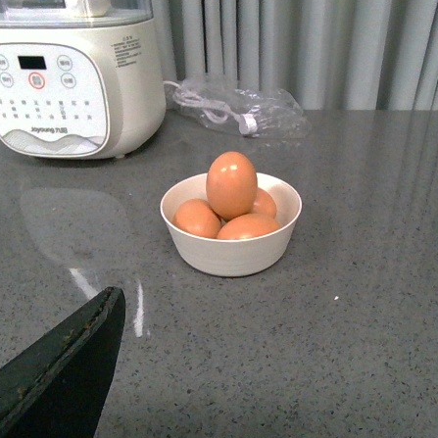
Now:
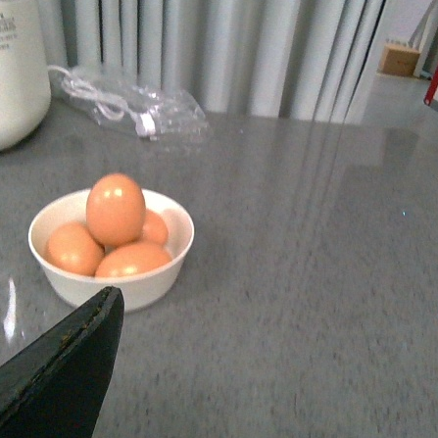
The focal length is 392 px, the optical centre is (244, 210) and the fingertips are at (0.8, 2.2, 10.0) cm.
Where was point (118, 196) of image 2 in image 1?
[234, 170]
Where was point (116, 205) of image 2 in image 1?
[232, 178]
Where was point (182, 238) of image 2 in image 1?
[290, 210]
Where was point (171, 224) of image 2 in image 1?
[279, 199]
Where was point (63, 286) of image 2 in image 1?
[189, 251]
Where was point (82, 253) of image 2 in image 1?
[204, 221]
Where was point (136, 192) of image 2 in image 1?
[249, 167]
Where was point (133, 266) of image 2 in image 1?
[249, 231]
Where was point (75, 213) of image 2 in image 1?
[197, 191]
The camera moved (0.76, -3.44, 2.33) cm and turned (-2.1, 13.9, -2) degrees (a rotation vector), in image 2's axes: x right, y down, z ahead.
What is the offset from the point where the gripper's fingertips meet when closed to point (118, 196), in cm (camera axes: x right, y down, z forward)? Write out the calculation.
Same point in image 1: (234, 170)
Lens distortion: small
Without the rotation = (234, 170) rotated by (2.1, -13.9, 2) degrees = (138, 152)
Disparity in y = 152 - 196 = -44 px
Pixels from centre = 152 - 210 = -58 px
Depth = (focal length * move down - pixels from centre * move ahead) / disparity = (392 * (-3.44) - (-58) * 2.33) / (-44) = (-1348.48 - (-135.14)) / (-44) = -1213.34 / (-44) = 27.6 cm
Right of the camera = (x - centre x) * depth / focal length = (118 - 244) * 27.6 / 392 = -8.9 cm
Down from the camera = (y - centre y) * depth / focal length = (196 - 210) * 27.6 / 392 = -1.0 cm
From the fingertips = (right, down, depth) - fingertips = (-8.9, -1.0, 27.6) - (0.8, 2.2, 10.0) = (-9.7, -3.2, 17.6) cm
Is that point where the fingertips would close? no
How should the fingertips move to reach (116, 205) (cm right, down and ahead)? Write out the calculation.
Same point in image 1: (232, 178)
Lens distortion: small
Without the rotation = (232, 178) rotated by (2.1, -13.9, 2) degrees = (135, 160)
Disparity in y = 160 - 205 = -45 px
Pixels from centre = 160 - 210 = -50 px
Depth = (focal length * move down - pixels from centre * move ahead) / disparity = (392 * (-3.44) - (-50) * 2.33) / (-45) = (-1348.48 - (-116.5)) / (-45) = -1231.98 / (-45) = 27.4 cm
Right of the camera = (x - centre x) * depth / focal length = (116 - 244) * 27.4 / 392 = -8.9 cm
Down from the camera = (y - centre y) * depth / focal length = (205 - 210) * 27.4 / 392 = -0.3 cm
From the fingertips = (right, down, depth) - fingertips = (-8.9, -0.3, 27.4) - (0.8, 2.2, 10.0) = (-9.7, -2.5, 17.4) cm
Is that point where the fingertips would close? no
